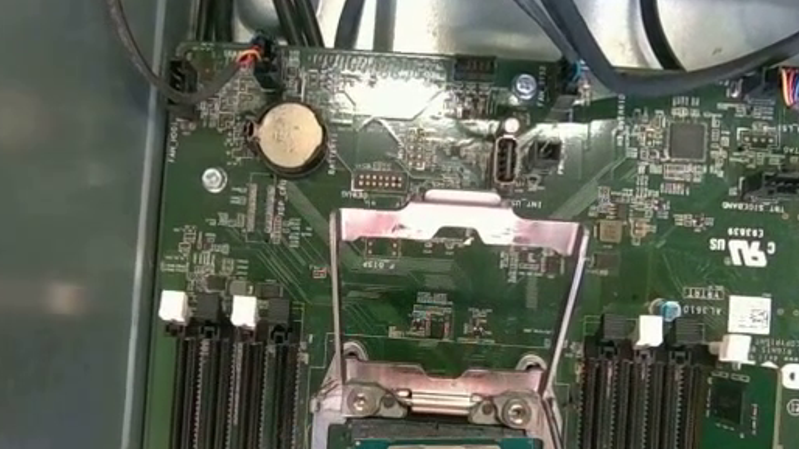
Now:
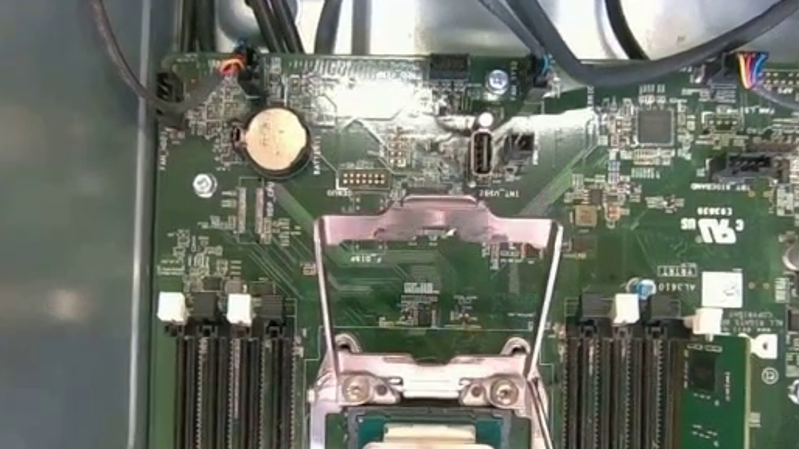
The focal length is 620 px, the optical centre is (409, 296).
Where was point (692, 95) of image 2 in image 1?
[728, 110]
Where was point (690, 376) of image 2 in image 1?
[714, 405]
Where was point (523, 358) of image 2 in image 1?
[538, 375]
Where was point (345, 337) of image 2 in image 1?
[353, 345]
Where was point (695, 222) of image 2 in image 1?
[725, 243]
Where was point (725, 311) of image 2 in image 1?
[752, 338]
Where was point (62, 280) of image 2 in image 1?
[63, 273]
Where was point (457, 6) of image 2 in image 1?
[486, 6]
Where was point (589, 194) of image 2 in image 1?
[615, 209]
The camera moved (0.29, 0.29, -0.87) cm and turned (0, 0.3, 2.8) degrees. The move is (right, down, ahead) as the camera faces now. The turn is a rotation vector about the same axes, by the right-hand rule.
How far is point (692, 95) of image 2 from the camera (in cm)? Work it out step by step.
Match in image 1: (728, 110)
Lens distortion: small
With the camera's turn undone = (728, 110) rotated by (0, -0.3, -2.8) degrees = (714, 95)
Parallax in x = 714 - 692 = 22 px
Pixels from centre = 714 - 409 = 305 px
Depth = (focal length · move right - pixels from centre · move ahead) / parallax = (620 · 0.29 - 305 · (-0.87)) / 22 = (179.8 - (-265.35)) / 22 = 445.15 / 22 = 20.2 cm
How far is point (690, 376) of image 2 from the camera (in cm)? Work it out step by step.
Match in image 1: (714, 405)
Lens distortion: small
With the camera's turn undone = (714, 405) rotated by (0, -0.3, -2.8) degrees = (715, 390)
Parallax in x = 715 - 690 = 25 px
Pixels from centre = 715 - 409 = 306 px
Depth = (focal length · move right - pixels from centre · move ahead) / parallax = (620 · 0.29 - 306 · (-0.87)) / 25 = (179.8 - (-266.22)) / 25 = 446.02 / 25 = 17.8 cm
